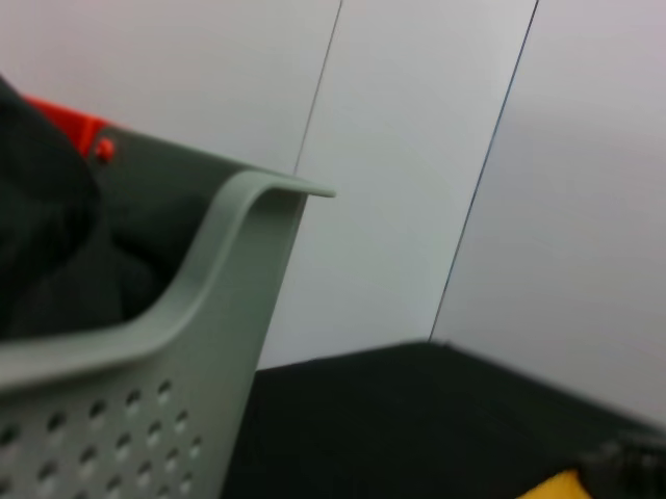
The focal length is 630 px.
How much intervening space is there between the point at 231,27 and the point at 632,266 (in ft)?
1.891

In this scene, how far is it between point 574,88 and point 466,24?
0.191m

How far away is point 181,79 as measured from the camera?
1.509 ft

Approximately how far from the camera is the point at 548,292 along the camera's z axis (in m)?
0.829

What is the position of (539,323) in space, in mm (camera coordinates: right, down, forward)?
(278, 93, 832)

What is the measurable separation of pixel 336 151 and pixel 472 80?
0.267 meters

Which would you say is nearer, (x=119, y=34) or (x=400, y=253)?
(x=119, y=34)

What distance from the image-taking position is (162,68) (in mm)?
446

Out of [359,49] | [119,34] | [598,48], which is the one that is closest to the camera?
[119,34]

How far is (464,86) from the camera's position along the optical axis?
772mm

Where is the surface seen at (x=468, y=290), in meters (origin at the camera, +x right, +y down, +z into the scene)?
(0.196, 0.053, 0.873)

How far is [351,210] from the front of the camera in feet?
2.151

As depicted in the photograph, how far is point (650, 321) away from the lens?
0.777 m

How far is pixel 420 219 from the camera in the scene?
2.537ft

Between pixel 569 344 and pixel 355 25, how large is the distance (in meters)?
0.490

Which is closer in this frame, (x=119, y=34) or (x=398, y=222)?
(x=119, y=34)

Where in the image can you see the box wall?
(157,343)

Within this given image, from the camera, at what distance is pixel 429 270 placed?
0.826 metres
